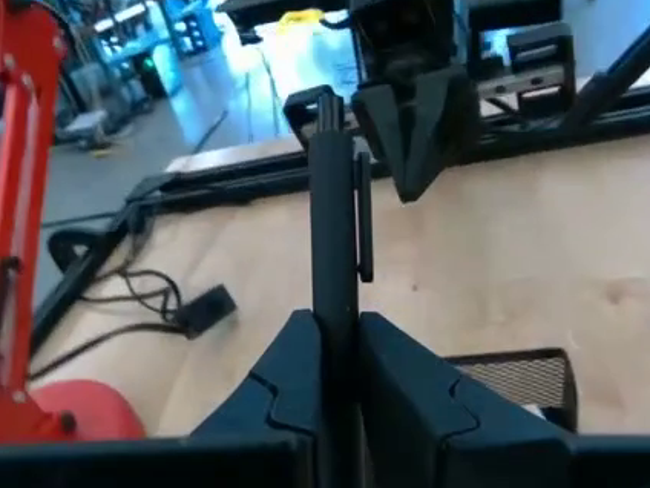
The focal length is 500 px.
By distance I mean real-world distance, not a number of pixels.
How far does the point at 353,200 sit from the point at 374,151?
0.208 m

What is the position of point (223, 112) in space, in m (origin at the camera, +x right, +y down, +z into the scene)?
(-0.793, -1.011, 3.793)

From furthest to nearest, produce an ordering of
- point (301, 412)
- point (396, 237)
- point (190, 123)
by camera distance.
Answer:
point (190, 123)
point (396, 237)
point (301, 412)

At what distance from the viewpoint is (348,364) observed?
10.0cm

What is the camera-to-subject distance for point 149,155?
3.410 m

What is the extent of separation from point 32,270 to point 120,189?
9.815ft

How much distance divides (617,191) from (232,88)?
4209 millimetres

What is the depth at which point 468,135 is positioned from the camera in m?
0.315

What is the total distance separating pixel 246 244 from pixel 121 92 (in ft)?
14.612

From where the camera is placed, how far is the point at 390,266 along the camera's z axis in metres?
0.415

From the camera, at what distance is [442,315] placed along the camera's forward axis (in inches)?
13.94

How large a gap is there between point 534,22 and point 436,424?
0.932 meters

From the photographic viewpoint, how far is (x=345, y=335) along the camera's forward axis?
0.333 ft

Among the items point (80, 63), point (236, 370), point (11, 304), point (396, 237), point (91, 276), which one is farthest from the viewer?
point (80, 63)

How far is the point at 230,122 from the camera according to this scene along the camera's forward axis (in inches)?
138.57

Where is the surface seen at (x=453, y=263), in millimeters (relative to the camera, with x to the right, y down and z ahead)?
(100, 15, 399)

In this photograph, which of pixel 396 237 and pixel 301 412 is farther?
pixel 396 237

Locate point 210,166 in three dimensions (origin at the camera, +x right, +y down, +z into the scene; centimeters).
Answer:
(-15.4, -10.3, 65.6)

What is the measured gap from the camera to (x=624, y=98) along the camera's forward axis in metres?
0.516

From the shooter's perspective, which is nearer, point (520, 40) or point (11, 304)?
point (11, 304)

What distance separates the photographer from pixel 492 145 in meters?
0.513

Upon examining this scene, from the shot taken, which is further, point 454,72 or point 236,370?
point 236,370

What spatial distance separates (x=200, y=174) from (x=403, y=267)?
0.335 metres
